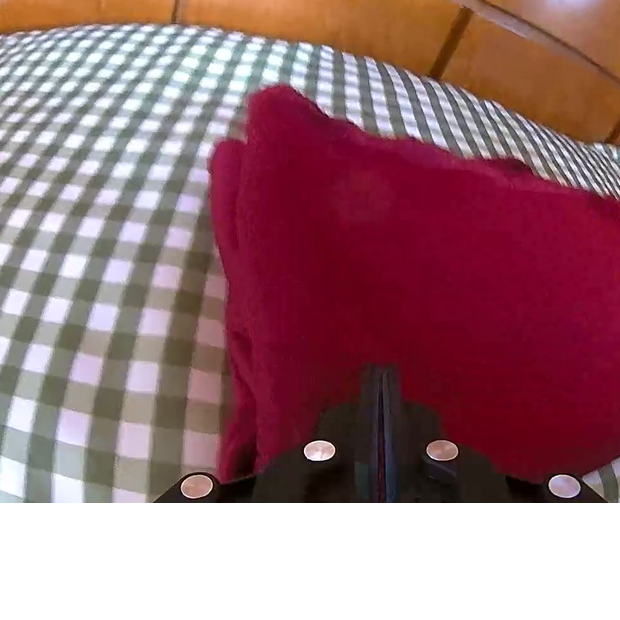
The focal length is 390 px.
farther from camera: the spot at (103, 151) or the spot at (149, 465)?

Given the spot at (103, 151) and the spot at (149, 465), the farther one from the lens is the spot at (103, 151).

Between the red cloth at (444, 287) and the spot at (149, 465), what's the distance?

Straight-line distance, the red cloth at (444, 287) to the spot at (149, 465): 0.175 meters.

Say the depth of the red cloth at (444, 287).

In this image, the depth of the red cloth at (444, 287) is roughly 0.204 meters.

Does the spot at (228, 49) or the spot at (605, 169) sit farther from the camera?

Comparing how far the spot at (228, 49) and the spot at (605, 169) are from the camera, the farther is the spot at (605, 169).

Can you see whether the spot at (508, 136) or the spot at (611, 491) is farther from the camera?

For the spot at (508, 136) versus the spot at (611, 491), the deeper object is the spot at (508, 136).

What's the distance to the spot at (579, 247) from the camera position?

The spot at (579, 247) sits 0.256 meters from the camera.

